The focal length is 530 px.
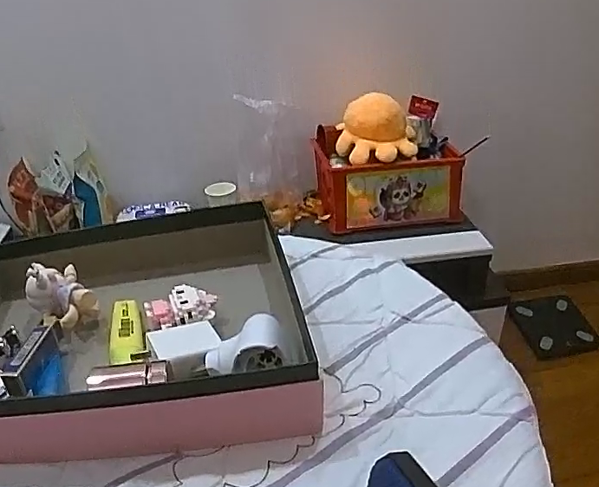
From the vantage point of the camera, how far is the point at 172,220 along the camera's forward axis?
499mm

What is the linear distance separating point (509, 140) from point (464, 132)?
15.5 centimetres

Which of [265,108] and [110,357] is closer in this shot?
[110,357]

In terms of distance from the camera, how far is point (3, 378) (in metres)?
0.326

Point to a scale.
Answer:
[553, 322]

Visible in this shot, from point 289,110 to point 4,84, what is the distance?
2.358ft

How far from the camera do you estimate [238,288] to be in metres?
0.482

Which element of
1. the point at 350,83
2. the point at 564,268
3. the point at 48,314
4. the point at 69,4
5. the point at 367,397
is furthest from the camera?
the point at 564,268

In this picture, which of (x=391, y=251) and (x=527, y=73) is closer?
(x=391, y=251)

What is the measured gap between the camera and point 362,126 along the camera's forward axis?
1186 mm

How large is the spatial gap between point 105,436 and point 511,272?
1586 mm

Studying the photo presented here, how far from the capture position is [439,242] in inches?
46.84

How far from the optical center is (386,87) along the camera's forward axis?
4.355 feet

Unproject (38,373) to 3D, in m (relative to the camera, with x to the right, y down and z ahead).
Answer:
(-0.192, 0.096, 0.357)

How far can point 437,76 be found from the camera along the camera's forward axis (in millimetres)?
1335

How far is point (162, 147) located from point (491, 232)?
3.255ft

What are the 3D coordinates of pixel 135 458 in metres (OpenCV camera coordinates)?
(-0.102, 0.140, 0.316)

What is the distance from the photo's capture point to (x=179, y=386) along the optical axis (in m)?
0.301
